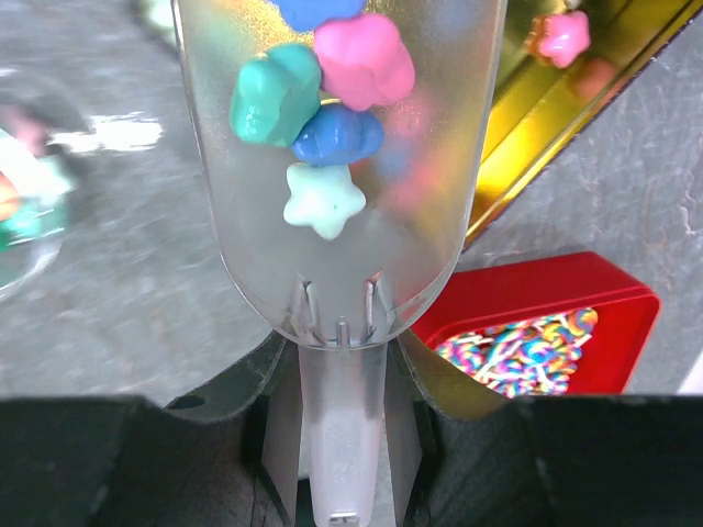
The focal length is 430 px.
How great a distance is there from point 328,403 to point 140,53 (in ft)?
0.600

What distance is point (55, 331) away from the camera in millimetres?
255

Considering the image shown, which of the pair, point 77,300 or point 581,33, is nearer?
point 581,33

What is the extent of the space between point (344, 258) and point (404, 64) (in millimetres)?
40

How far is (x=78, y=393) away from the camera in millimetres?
281

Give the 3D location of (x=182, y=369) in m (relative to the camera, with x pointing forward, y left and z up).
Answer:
(0.294, 0.115, -0.072)

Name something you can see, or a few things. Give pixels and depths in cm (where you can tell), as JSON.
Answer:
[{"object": "red bin", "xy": [549, 303], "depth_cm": 28.2}, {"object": "clear frosted plastic scoop", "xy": [341, 242]}]

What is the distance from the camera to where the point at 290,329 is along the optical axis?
10.2 centimetres

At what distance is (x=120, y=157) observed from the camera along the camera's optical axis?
21.8 centimetres

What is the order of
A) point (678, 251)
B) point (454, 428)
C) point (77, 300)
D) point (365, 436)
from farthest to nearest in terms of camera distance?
point (678, 251)
point (77, 300)
point (365, 436)
point (454, 428)

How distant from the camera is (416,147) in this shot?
3.31 inches

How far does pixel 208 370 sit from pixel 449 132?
0.874ft

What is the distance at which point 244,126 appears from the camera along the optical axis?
7.6cm

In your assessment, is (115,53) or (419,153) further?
(115,53)

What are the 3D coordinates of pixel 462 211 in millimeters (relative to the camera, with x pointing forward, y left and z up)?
(94, -25, 12)

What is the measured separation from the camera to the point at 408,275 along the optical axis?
9.6cm

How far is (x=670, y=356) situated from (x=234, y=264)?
521 millimetres

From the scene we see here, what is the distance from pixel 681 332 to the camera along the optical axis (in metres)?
0.435
